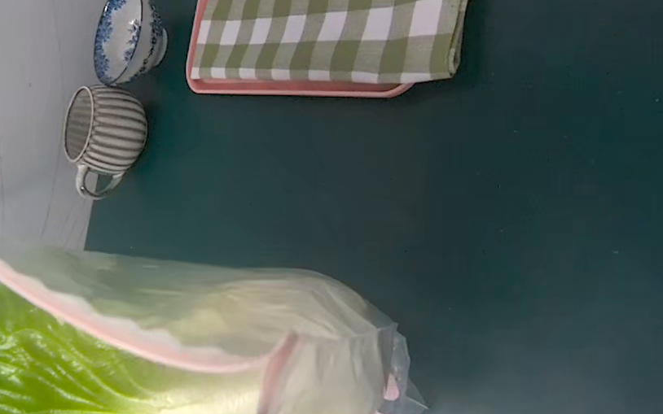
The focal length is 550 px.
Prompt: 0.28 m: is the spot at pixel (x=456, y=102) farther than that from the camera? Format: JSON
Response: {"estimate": true}

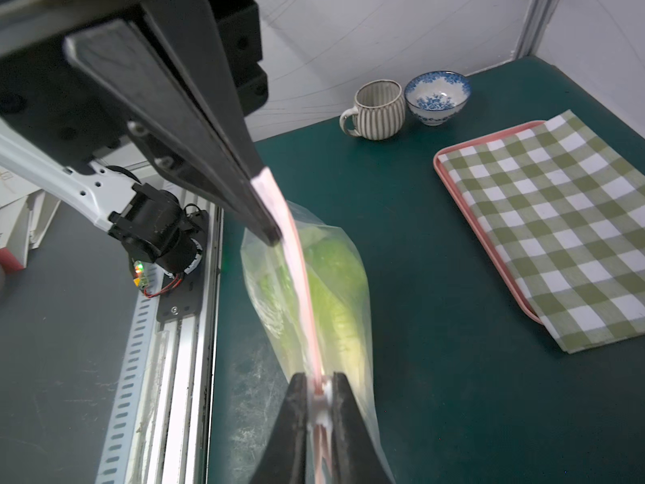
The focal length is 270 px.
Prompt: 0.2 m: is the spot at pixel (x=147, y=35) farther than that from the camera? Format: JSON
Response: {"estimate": false}

